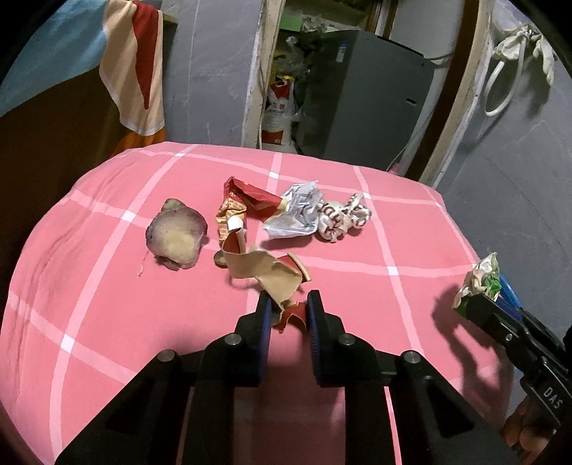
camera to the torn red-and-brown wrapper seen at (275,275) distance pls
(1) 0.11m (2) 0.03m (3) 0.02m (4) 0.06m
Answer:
(1)
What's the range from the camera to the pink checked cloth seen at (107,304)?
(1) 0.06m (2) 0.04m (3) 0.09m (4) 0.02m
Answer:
(3)
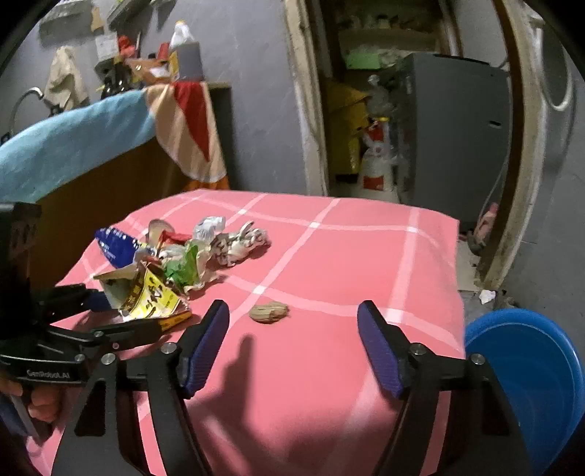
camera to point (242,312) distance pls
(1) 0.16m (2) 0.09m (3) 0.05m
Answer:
(1)
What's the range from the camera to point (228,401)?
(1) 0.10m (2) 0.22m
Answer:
(1)
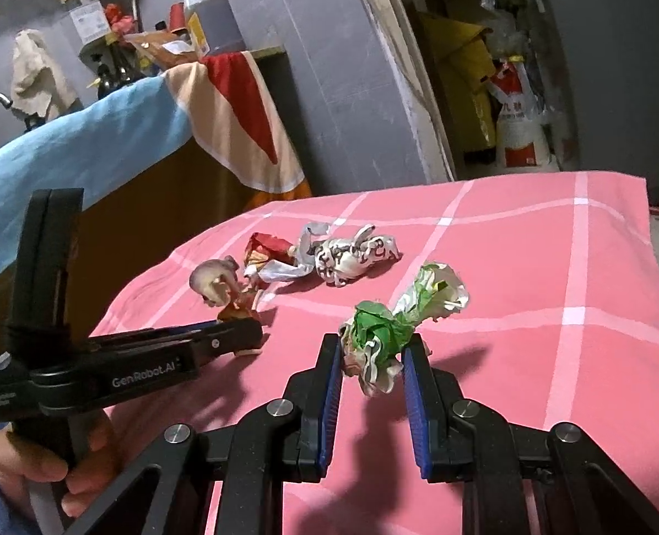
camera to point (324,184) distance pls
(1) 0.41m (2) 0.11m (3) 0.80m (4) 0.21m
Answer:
(3)
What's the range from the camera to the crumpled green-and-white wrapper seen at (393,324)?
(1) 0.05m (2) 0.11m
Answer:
(2)
